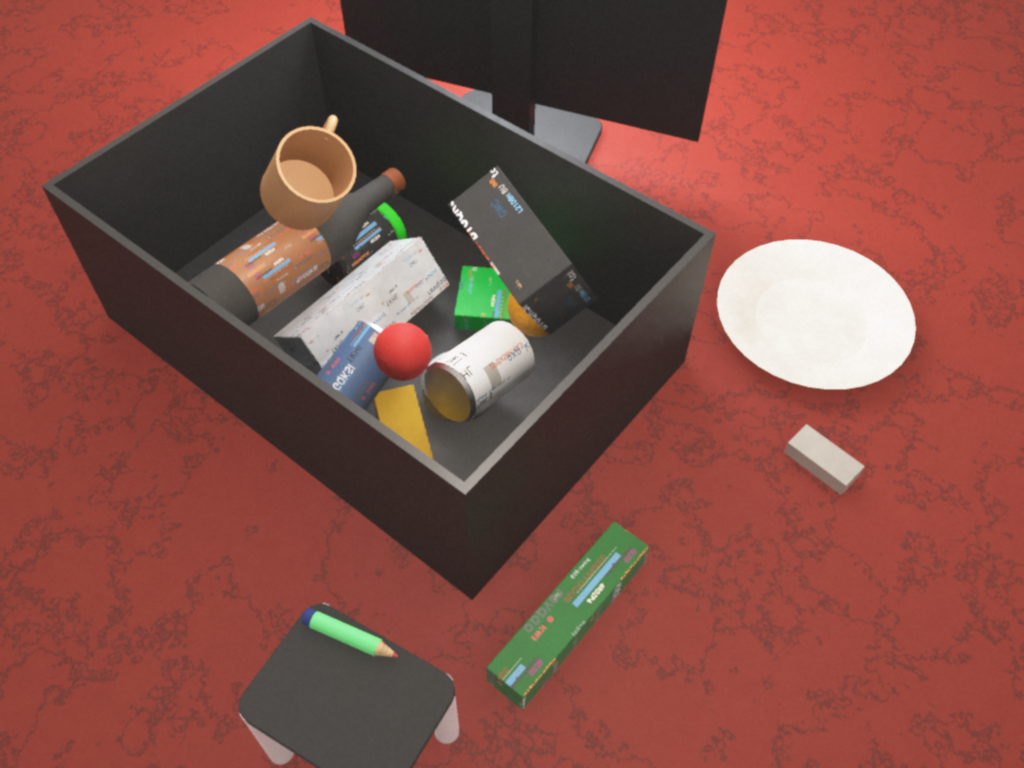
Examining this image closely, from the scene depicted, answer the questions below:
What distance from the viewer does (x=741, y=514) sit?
1072 millimetres

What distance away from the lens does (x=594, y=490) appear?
3.571ft

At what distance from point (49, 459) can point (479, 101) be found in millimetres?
784

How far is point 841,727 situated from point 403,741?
1.404ft

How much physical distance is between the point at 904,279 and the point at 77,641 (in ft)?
3.502

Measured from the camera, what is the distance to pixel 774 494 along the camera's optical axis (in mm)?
1087

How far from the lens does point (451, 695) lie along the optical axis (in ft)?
2.701

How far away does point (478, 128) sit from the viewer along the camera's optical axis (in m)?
1.148

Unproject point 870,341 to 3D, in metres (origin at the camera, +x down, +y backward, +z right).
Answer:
(-0.052, -1.208, 0.442)

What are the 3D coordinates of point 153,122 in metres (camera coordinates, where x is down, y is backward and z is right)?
(-0.298, -1.117, -0.409)

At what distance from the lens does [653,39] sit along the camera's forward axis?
3.993 ft

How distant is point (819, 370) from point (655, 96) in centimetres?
41.6

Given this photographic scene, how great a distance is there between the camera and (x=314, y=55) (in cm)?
126.6

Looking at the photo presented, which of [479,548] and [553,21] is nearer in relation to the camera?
[479,548]

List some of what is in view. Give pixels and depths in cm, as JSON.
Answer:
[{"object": "monitor", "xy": [558, 59], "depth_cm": 128.9}, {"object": "box", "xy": [365, 297], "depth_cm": 113.4}]

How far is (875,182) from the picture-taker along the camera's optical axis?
1.384 m

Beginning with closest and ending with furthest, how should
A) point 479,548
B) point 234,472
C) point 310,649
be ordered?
point 310,649
point 479,548
point 234,472

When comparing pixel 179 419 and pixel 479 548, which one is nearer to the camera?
pixel 479 548
